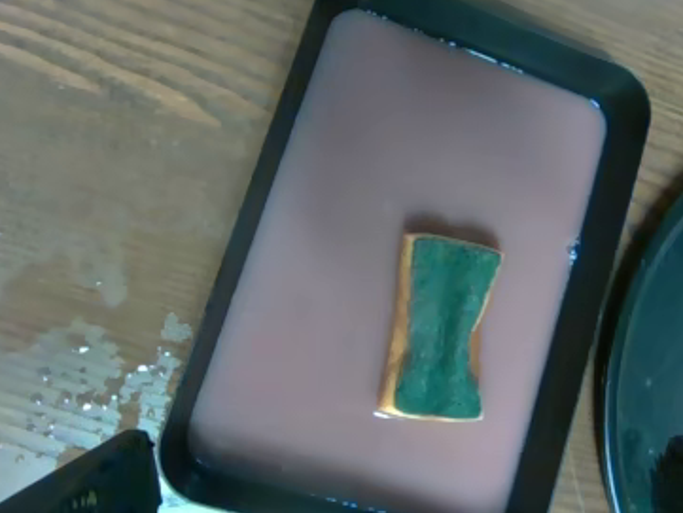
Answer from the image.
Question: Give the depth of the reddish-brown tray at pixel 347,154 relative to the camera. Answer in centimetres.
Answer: 33.2 cm

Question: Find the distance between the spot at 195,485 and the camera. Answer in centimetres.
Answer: 30.3 cm

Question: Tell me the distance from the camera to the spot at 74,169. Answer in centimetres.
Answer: 32.2 cm

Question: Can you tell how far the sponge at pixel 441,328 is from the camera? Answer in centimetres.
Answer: 31.8 cm

